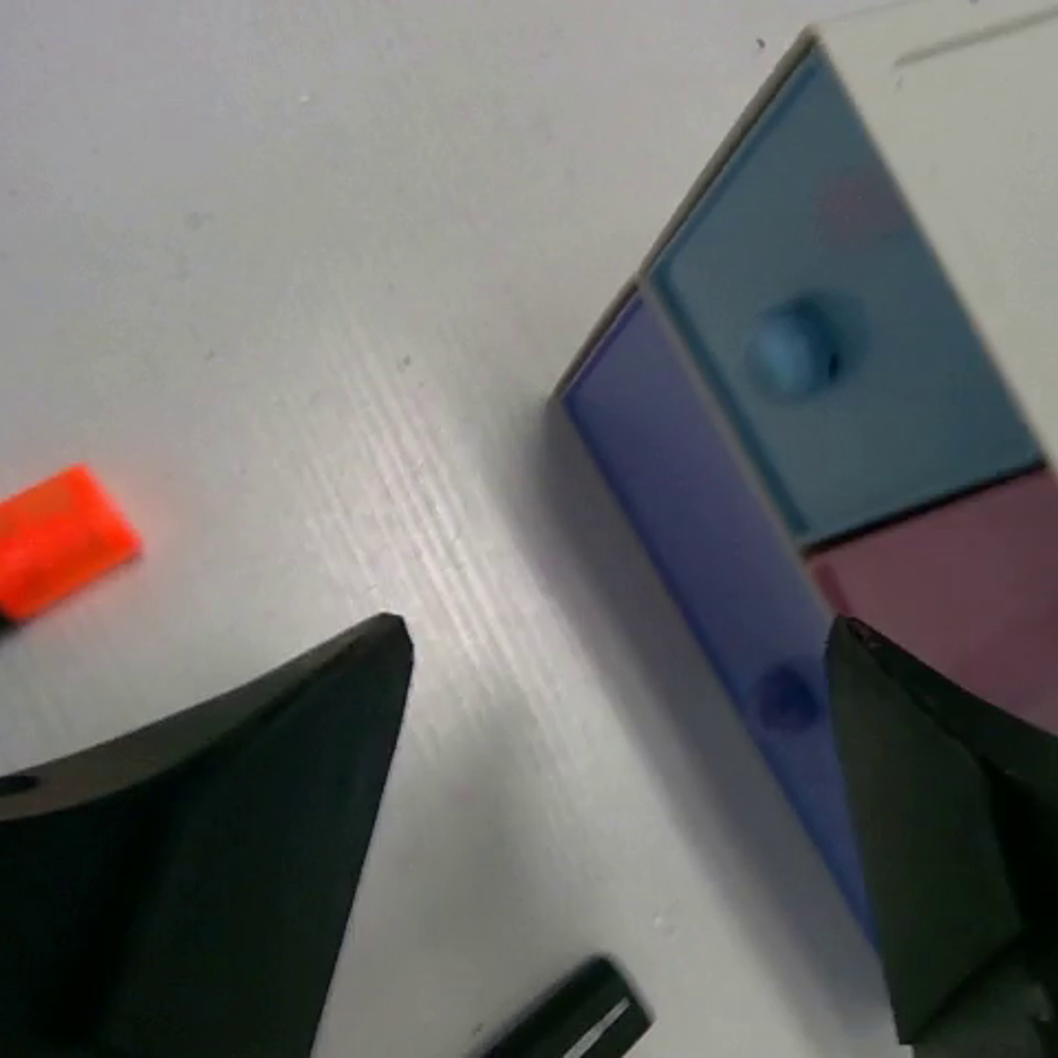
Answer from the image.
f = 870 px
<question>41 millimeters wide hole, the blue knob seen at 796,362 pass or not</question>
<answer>yes</answer>
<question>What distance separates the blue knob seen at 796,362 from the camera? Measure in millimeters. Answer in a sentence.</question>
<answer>The distance from the camera to the blue knob seen at 796,362 is 165 millimeters.</answer>
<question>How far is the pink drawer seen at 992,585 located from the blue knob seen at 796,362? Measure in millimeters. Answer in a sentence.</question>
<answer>The blue knob seen at 796,362 lies at a distance from the pink drawer seen at 992,585 of about 55 millimeters.</answer>
